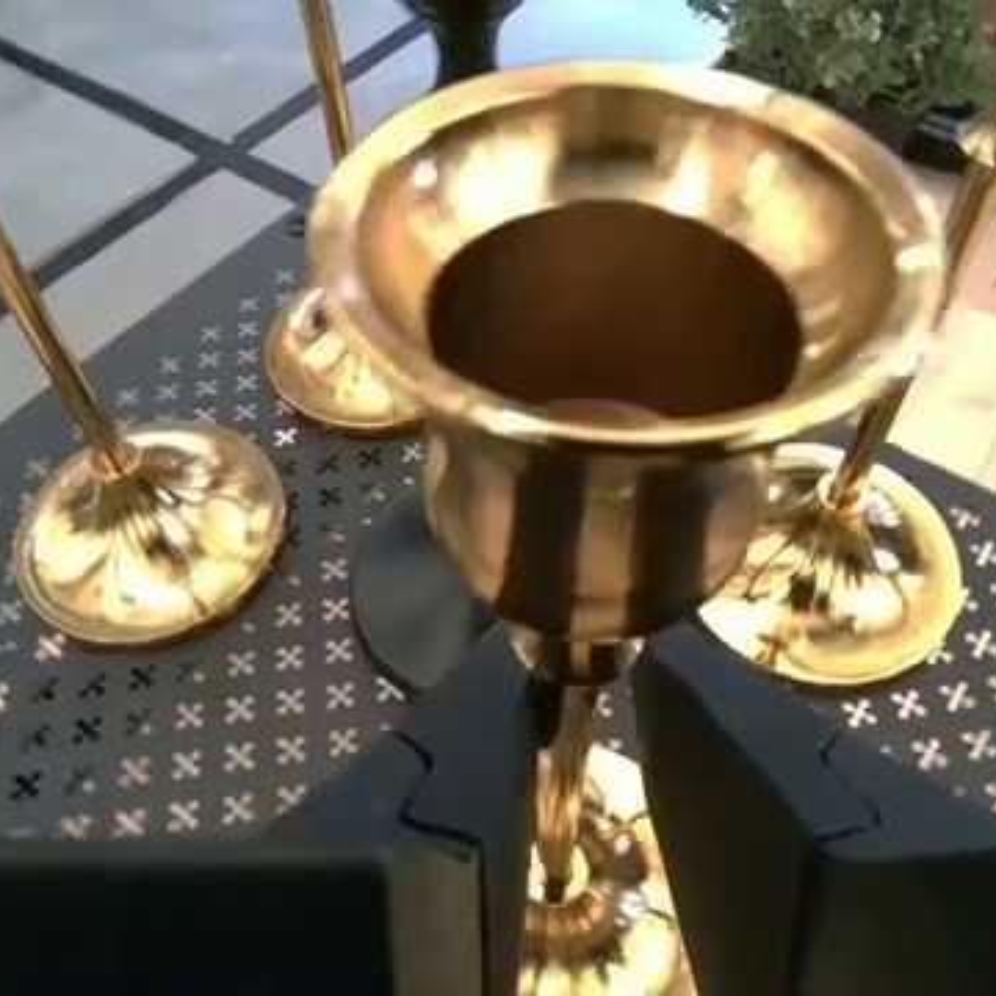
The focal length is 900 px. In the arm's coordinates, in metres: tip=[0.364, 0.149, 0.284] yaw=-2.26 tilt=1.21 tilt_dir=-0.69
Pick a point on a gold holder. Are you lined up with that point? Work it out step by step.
Gold holder: pixel (618, 305)
Going straight down, the gripper lands at: (568, 950)
Gap right in the picture ≈ 0.001 m
Gap up in the picture ≈ 0.010 m
Picture right, in the arm's axes = (cos(yaw), sin(yaw)) = (cos(-2.26), sin(-2.26)) = (-0.636, -0.772)
Picture up, in the arm's axes = (-sin(yaw), cos(yaw)) = (0.772, -0.636)
Move = gap right × picture right + gap up × picture up = 0.001 × (-0.636, -0.772) + 0.010 × (0.772, -0.636) = (0.007, -0.007) m
New position = tip + move = (0.364, 0.149) + (0.007, -0.007) = (0.371, 0.142) m
Distance to move = √(0.007² + (-0.007)²) = 0.010 m
Lined up (within 0.02 m)? 0.010 < 0.02, so yes
